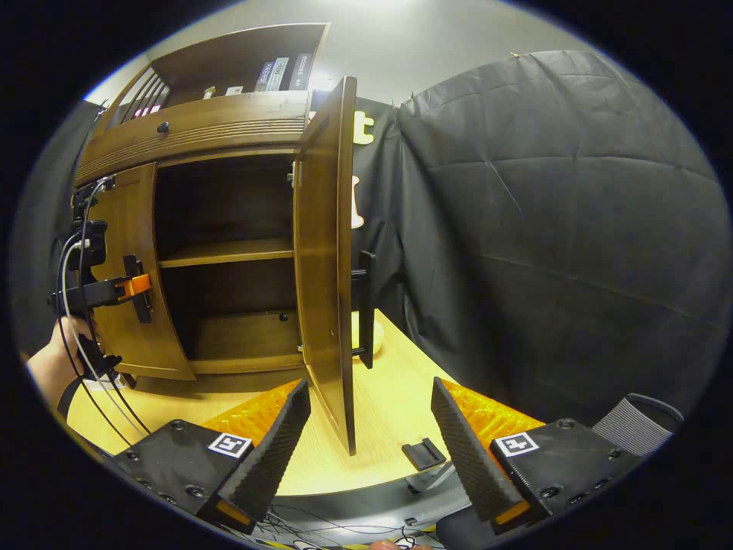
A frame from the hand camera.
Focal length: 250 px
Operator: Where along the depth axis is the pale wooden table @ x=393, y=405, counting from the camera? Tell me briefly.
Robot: Along the camera's viewing axis, the pale wooden table @ x=393, y=405 is 18.2 inches out.
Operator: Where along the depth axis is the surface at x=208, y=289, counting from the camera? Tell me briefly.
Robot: Along the camera's viewing axis, the surface at x=208, y=289 is 24.8 inches out.
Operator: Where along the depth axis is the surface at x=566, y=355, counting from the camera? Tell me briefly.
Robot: Along the camera's viewing axis, the surface at x=566, y=355 is 17.2 inches out.
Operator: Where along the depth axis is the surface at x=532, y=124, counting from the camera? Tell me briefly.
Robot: Along the camera's viewing axis, the surface at x=532, y=124 is 15.9 inches out.
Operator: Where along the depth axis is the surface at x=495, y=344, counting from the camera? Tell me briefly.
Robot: Along the camera's viewing axis, the surface at x=495, y=344 is 27.0 inches out.
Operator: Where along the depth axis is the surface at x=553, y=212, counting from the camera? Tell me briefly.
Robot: Along the camera's viewing axis, the surface at x=553, y=212 is 17.4 inches out.
